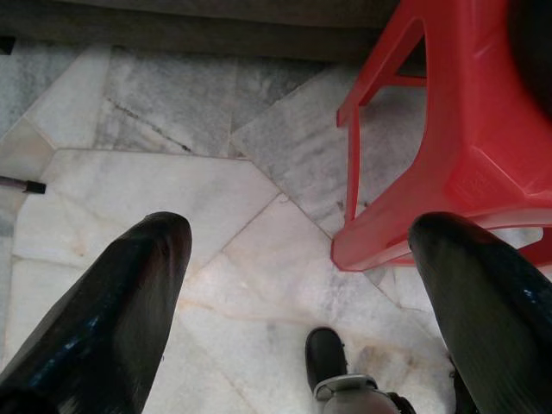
Point [479, 121] and point [204, 341]: how much farther off is the second one? Roughly is fine.
=> 389 millimeters
Please report the distance between the lens and point [486, 62]. Roughly is fine.
=> 251 millimeters
Estimate the distance between the camera and point [52, 154]. Roughly is fine.
=> 727 millimeters
Depth of point [247, 126] from the viewer? Roughly is fine.
=> 716 millimeters
How far off is point [193, 197] from point [204, 341]? Roughly is fine.
=> 270 millimeters
Estimate how far from the lens point [193, 197] is. Roughly is fine.
=> 693 millimeters
